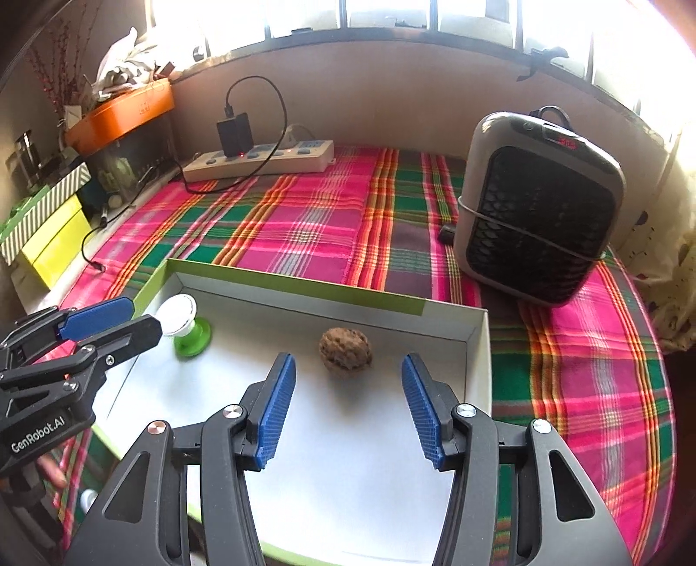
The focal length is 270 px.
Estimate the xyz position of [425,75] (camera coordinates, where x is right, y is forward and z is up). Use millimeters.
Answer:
(121, 294, 327)

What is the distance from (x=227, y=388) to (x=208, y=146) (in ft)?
1.688

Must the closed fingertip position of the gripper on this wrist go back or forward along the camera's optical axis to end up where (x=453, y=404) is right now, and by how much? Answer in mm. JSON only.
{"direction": "back", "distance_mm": 49}

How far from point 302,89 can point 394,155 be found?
7.77 inches

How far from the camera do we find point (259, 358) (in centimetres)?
16.5

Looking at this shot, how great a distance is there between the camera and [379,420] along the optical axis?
0.136m

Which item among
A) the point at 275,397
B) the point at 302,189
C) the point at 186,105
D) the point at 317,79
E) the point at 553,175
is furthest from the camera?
the point at 186,105

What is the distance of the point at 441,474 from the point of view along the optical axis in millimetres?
112

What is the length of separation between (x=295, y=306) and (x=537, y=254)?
17.2cm

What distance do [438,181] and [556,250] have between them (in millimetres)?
219

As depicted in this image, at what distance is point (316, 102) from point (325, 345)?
414 millimetres

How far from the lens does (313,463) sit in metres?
0.122

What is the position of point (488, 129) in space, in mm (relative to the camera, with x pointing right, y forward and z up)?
(88, 126, 100)

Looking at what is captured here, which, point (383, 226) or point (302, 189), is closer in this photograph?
point (383, 226)

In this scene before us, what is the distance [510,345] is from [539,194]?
10.3cm

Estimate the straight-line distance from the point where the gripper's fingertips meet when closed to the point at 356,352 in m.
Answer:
0.011

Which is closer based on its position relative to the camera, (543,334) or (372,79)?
(543,334)

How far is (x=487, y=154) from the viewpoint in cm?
13.1

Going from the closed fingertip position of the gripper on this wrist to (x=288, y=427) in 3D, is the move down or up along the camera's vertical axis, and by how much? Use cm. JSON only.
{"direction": "down", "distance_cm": 4.0}

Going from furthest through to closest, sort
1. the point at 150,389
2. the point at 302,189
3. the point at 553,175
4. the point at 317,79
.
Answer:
1. the point at 317,79
2. the point at 302,189
3. the point at 150,389
4. the point at 553,175

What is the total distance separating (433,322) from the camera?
0.158 meters

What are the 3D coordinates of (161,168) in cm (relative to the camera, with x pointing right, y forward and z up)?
(-39.3, 42.7, 26.2)

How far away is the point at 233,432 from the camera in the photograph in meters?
0.068

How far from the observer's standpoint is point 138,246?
265mm

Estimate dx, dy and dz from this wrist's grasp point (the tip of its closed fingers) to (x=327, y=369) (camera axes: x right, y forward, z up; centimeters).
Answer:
(-1.2, 1.8, -0.7)

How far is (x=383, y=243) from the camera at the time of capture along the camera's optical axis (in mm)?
235
